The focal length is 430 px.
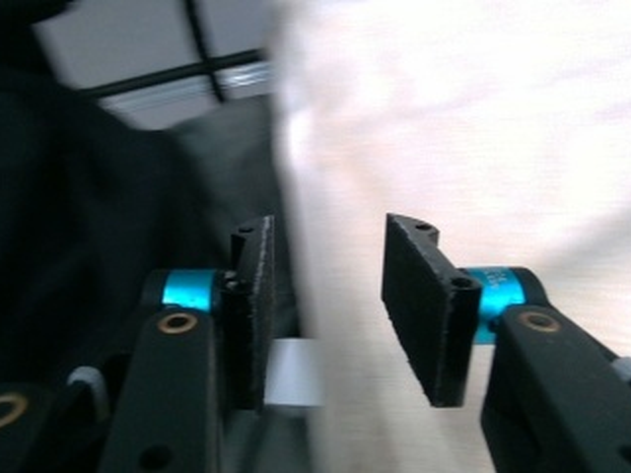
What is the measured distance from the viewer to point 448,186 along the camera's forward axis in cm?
19.9

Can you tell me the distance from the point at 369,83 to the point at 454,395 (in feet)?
0.664

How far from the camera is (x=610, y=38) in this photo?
0.773 feet

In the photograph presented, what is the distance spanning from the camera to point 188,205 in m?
0.285

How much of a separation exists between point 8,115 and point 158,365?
0.914ft

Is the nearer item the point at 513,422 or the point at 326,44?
the point at 513,422

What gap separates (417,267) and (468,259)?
93 mm

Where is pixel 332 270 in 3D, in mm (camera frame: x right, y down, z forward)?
(7, 15, 185)

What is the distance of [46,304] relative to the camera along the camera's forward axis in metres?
0.213

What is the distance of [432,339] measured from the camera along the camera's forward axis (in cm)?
8.5

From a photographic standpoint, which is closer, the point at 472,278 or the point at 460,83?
the point at 472,278

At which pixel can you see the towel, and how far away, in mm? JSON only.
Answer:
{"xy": [507, 138], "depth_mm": 209}

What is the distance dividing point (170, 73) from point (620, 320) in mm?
1439

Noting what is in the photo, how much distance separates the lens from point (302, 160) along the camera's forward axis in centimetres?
22.4

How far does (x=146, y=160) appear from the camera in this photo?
0.291 meters

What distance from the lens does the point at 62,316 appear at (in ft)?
0.702

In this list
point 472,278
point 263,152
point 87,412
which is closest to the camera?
point 87,412

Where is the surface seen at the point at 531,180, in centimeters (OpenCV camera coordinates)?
(9.4, -2.5, 19.4)
